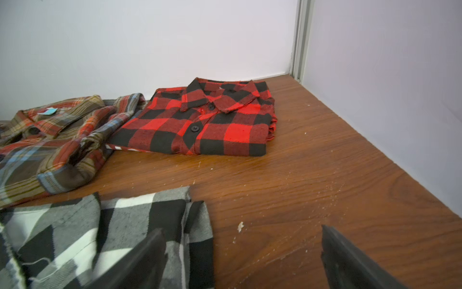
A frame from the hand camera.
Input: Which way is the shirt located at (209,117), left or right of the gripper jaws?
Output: My answer: left.
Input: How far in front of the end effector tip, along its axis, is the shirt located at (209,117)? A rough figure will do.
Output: The shirt located at (209,117): 25 cm.
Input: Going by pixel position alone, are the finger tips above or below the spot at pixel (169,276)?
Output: In the photo, the finger tips are above the spot at pixel (169,276).
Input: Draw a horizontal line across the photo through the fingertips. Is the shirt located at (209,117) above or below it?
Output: The shirt located at (209,117) appears above the fingertips in the photo.
